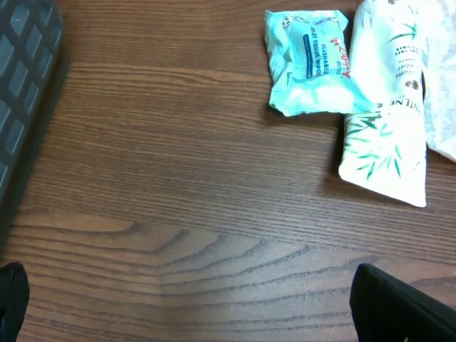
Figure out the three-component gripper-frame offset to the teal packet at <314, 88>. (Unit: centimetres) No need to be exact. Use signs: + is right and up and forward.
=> [+11, +2, +18]
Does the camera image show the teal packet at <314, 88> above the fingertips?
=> yes
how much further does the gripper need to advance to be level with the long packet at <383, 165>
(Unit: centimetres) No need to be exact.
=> 13
